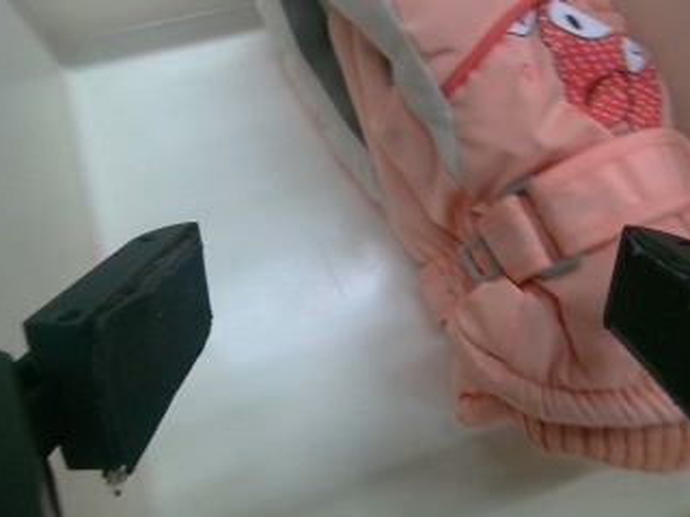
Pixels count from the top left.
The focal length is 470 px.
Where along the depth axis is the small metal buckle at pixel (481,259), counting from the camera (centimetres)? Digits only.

12.6

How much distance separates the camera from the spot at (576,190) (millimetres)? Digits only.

108

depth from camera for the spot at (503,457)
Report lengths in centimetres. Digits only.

17.6

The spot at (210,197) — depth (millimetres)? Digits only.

198

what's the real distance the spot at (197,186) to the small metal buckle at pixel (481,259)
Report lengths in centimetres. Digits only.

12.6

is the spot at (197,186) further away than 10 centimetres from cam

Yep

